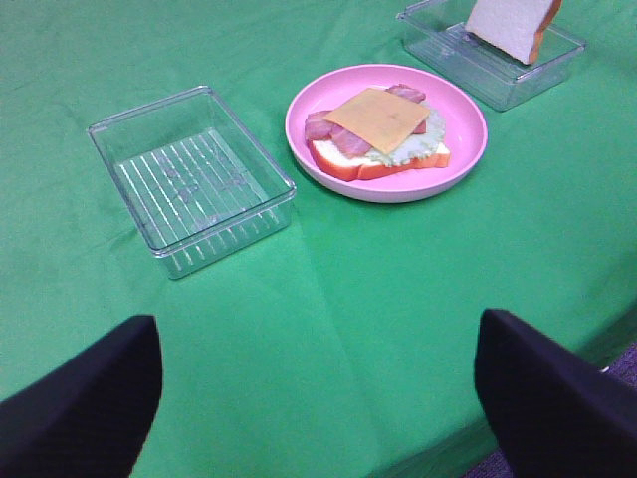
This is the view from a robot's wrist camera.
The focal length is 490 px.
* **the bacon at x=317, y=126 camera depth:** 0.522 meters
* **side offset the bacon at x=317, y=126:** right: 0.007 meters
